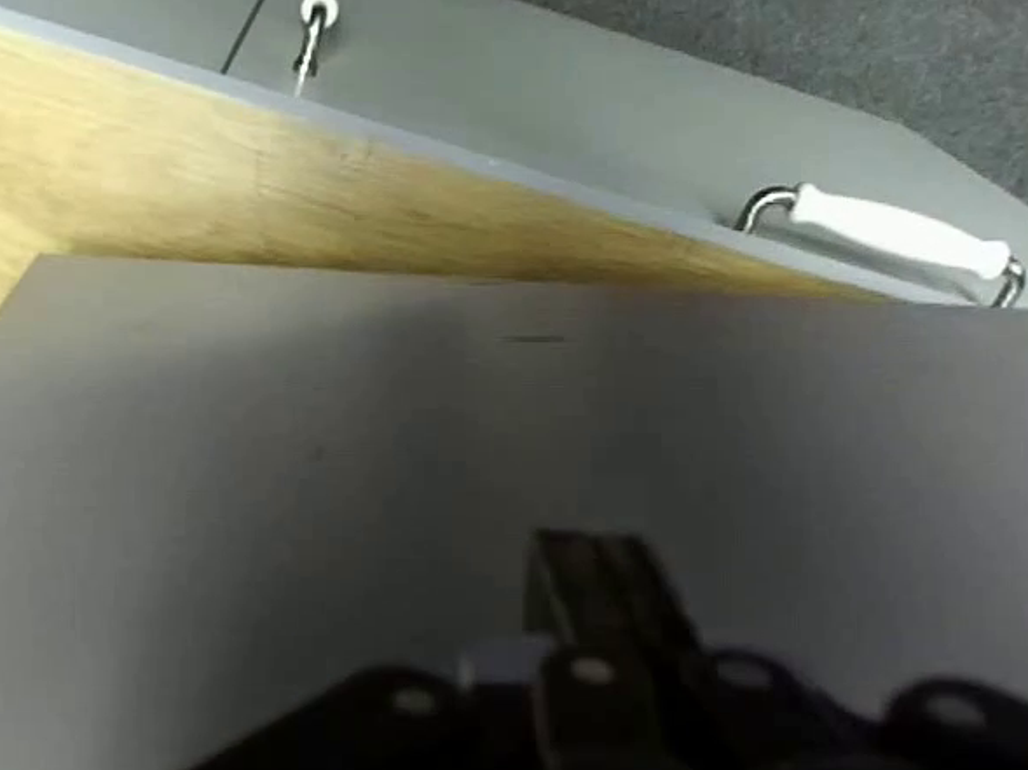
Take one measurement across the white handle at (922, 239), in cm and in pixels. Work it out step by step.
Real size ≈ 10.3 cm
Opposite edges: (791, 199), (1009, 266)
Apparent size = √((1009 - 791)² + (266 - 199)²) = 228 px
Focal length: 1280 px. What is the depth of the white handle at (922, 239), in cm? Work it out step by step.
Distance = focal length × real size / apparent size = 1280 × 10.3 / 228 = 57.8 cm
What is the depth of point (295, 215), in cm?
48.0
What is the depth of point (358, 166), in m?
0.471
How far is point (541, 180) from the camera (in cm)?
47.7
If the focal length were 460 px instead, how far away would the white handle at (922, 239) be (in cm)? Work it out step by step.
Distance = focal length × real size / apparent size = 460 × 10.3 / 228 = 20.8 cm
